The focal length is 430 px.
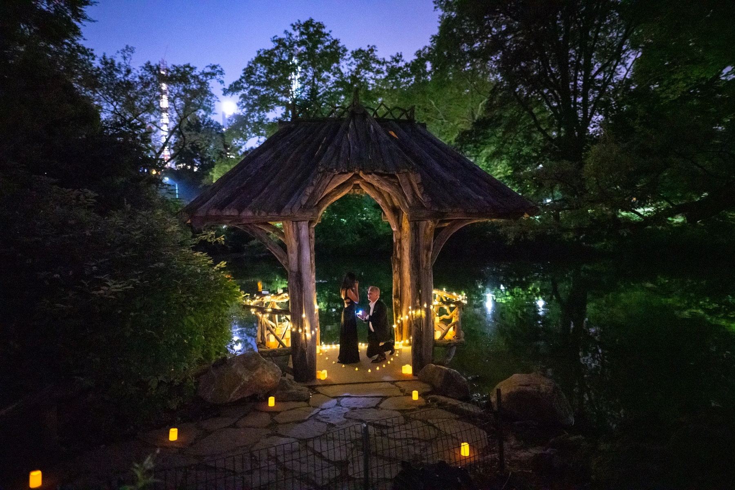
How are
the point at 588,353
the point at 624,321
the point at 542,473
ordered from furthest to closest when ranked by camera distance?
the point at 624,321
the point at 588,353
the point at 542,473

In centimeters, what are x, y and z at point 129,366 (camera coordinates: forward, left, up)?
(588, 327, -167)

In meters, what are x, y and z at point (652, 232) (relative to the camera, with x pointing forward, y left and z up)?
(26.62, -17.73, 0.79)

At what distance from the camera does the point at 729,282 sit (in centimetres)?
2019

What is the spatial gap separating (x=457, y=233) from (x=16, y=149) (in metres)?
30.6

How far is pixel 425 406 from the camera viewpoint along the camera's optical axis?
7129 millimetres

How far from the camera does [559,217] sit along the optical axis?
13.9 m

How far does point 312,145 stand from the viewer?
9195 mm

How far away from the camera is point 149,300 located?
612cm

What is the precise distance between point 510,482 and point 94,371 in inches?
214

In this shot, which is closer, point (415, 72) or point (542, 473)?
point (542, 473)

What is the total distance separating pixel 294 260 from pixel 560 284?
18.8 meters

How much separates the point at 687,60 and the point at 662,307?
29.8 ft

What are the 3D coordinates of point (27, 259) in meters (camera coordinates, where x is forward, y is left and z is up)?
(5.93, 4.70, -0.20)

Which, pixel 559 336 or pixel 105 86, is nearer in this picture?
pixel 559 336

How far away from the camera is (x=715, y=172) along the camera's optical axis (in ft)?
34.4

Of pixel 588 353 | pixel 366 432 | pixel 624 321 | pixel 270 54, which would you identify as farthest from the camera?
pixel 270 54

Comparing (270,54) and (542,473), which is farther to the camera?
(270,54)

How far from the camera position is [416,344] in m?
8.50

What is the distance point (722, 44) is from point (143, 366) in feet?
54.9

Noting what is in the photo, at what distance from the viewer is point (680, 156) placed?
10719 mm

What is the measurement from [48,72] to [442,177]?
906 centimetres

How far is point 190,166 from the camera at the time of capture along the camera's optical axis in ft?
171
